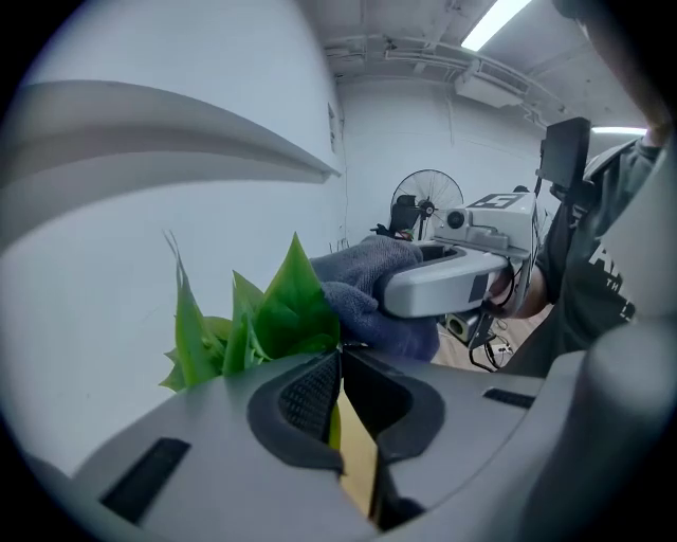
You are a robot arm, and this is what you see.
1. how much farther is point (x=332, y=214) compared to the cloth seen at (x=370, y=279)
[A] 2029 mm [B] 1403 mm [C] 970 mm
[A]
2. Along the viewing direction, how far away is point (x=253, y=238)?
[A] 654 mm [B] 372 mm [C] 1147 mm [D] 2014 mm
[A]
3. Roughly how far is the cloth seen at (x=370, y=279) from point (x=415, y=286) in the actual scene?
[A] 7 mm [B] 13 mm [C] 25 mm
[C]
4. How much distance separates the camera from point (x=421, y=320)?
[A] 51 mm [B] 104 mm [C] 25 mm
[B]
